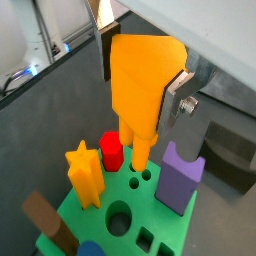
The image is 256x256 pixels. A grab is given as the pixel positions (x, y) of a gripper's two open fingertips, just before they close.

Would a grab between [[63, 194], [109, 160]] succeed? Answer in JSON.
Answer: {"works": true}

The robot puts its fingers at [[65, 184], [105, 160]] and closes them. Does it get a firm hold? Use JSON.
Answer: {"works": true}

